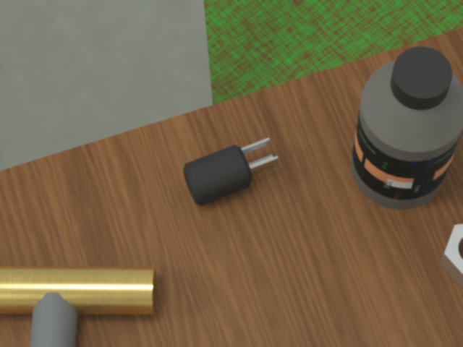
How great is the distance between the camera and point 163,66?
1196 millimetres

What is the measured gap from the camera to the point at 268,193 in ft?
2.237

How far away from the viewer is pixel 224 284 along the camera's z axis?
2.164 ft

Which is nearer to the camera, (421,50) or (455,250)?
(421,50)

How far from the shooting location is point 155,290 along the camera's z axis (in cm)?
65.2

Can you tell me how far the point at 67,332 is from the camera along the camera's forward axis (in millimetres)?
628

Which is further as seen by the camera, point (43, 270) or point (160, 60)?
point (160, 60)

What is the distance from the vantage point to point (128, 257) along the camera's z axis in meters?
0.668

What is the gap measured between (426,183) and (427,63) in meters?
0.087

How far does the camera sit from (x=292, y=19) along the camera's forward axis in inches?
66.02

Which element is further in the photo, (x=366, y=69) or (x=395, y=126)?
(x=366, y=69)

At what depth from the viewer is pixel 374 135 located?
0.609 metres

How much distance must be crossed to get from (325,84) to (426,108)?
0.433ft

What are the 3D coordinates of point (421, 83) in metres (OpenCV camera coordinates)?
(0.095, -0.045, 0.580)

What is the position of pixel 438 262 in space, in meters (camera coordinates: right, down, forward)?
(0.119, 0.051, 0.662)

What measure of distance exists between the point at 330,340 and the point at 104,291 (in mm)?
129

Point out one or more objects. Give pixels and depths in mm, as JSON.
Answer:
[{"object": "bottle", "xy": [407, 129], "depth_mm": 596}]

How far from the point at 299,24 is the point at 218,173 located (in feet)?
3.423
